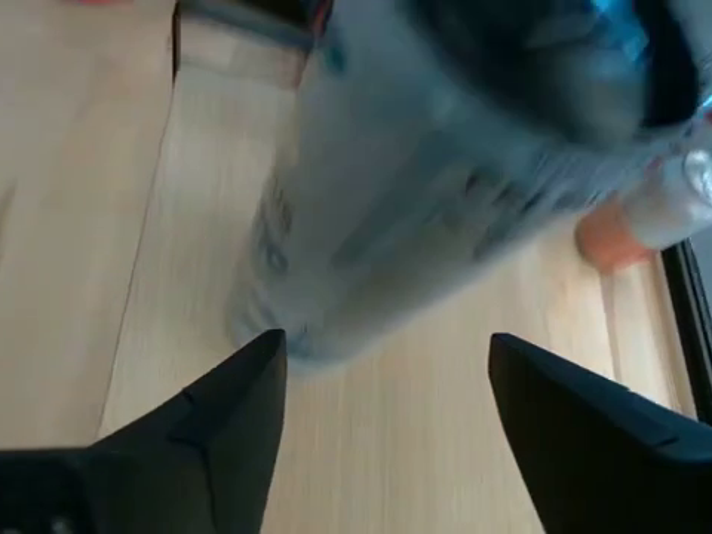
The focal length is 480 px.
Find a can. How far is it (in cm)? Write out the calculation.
Pixel: (681, 199)
Edges: (638, 186), (671, 245)
Size in pixels = √((671 − 638)² + (245 − 186)²) = 68 px
Physical size ≈ 6.1 cm
Distance from the camera = focal length × physical size ÷ size in pixels = 480 × 6.1 ÷ 68 = 43.1 cm
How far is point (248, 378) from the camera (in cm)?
7.9
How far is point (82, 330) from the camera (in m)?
0.301
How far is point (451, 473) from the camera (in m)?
0.198
